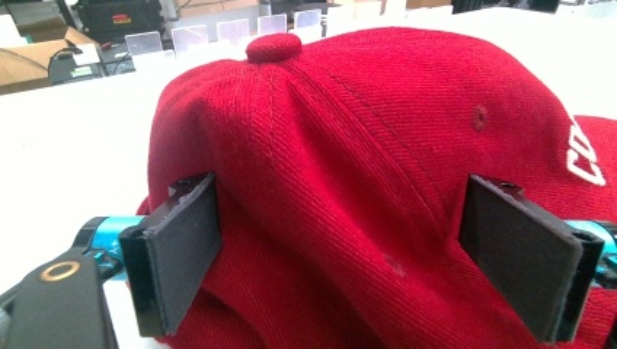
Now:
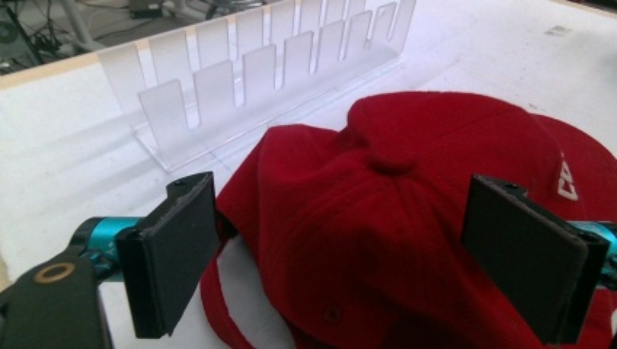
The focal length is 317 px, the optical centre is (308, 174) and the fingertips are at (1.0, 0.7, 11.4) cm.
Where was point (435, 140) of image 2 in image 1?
[342, 48]
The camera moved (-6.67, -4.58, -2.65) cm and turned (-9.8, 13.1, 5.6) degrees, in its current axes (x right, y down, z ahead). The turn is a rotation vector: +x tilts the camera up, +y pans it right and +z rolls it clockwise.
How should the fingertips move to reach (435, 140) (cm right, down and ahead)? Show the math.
Same point in image 1: (342, 48)
Lens distortion: small
Corrected for the turn = (342, 48) rotated by (9.8, -13.1, -5.6) degrees = (252, -21)
Disparity in x = 252 - 435 = -183 px
Pixels from centre = 252 - 308 = -56 px
Depth = (focal length × move right - pixels from centre × move ahead) / disparity = (317 × (-6.67) - (-56) × (-2.65)) / (-183) = (-2114.39 - 148.4) / (-183) = -2262.79 / (-183) = 12.4 cm
Right of the camera = (x - centre x) × depth / focal length = (435 - 308) × 12.4 / 317 = 5.0 cm
Down from the camera = (y - centre y) × depth / focal length = (140 - 174) × 12.4 / 317 = -1.3 cm
From the fingertips = (right, down, depth) - fingertips = (5.0, -1.3, 12.4) - (1.0, 0.7, 11.4) = (4.0, -2.0, 1.0) cm
Between the fingers? no
